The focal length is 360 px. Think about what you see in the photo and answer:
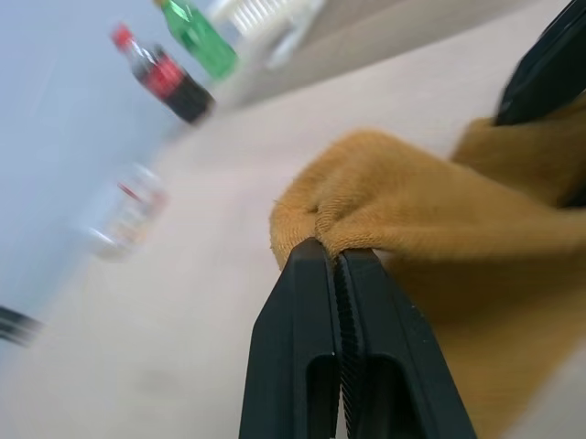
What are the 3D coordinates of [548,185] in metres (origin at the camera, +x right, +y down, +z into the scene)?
(0.096, -0.015, 0.133)

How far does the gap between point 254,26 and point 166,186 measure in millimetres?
250

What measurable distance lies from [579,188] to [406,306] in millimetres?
102

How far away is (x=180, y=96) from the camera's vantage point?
0.525 meters

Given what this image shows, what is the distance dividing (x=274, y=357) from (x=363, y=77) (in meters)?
0.281

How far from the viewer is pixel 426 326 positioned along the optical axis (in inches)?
2.62

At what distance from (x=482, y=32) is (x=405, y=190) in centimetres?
18.4

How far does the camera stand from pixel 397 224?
9.4 centimetres

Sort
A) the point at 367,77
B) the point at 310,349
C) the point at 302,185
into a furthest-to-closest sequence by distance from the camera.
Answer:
the point at 367,77, the point at 302,185, the point at 310,349

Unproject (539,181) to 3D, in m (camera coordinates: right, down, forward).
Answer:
(0.094, -0.016, 0.135)

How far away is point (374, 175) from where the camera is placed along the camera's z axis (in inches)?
4.05

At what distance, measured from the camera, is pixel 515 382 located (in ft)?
0.345

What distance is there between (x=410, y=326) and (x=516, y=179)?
0.106 meters

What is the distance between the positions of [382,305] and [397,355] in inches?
0.42

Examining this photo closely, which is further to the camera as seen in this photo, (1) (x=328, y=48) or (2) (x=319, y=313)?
(1) (x=328, y=48)

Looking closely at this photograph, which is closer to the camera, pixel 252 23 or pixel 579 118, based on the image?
pixel 579 118

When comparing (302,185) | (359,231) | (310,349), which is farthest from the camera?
(302,185)

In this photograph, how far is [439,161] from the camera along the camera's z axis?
0.119m

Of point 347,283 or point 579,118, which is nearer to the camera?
point 347,283

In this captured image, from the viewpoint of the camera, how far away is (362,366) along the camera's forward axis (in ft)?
0.203

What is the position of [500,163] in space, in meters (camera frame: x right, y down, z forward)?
(0.084, -0.025, 0.144)

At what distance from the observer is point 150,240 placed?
0.426 meters

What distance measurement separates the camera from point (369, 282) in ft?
0.242
